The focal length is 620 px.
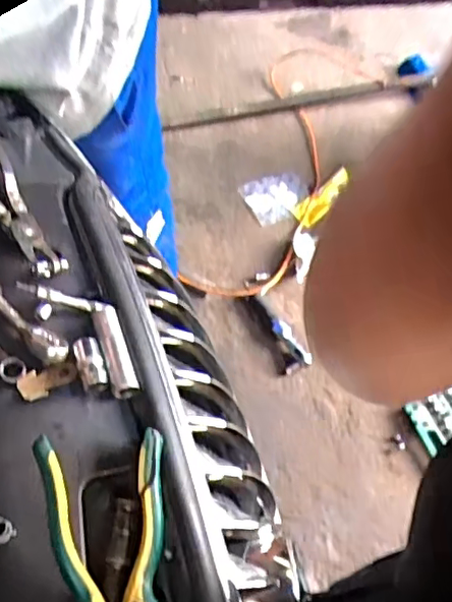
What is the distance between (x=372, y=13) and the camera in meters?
2.011

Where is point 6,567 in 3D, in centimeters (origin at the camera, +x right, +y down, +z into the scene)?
(-15.8, 19.3, 43.6)

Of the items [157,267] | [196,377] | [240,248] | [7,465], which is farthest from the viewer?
[240,248]

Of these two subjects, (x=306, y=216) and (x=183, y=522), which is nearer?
(x=183, y=522)

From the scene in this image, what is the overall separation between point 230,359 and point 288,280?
0.908ft

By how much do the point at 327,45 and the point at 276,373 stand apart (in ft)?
4.043

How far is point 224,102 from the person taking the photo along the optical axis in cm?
201.3

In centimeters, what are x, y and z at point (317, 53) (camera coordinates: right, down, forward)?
(29.1, -79.2, 204.1)

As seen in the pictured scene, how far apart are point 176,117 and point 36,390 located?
1.652m

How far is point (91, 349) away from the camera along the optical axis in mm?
491

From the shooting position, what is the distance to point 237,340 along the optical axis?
1.457 metres

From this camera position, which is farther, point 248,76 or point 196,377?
point 248,76

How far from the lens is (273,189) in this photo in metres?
1.755

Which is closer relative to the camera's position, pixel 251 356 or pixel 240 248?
pixel 251 356

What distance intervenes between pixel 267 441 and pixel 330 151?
4.325 ft

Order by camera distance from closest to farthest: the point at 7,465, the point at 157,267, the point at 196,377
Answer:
the point at 7,465
the point at 196,377
the point at 157,267

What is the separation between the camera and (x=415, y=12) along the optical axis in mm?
2048

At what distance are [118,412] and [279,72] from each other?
184.8 centimetres

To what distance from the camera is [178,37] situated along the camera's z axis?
200.3 cm

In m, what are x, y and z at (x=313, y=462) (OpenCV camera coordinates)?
(0.193, 0.358, 1.366)

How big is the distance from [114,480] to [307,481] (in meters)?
0.963

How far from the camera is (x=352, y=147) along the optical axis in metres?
2.281

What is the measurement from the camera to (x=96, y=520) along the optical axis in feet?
1.428
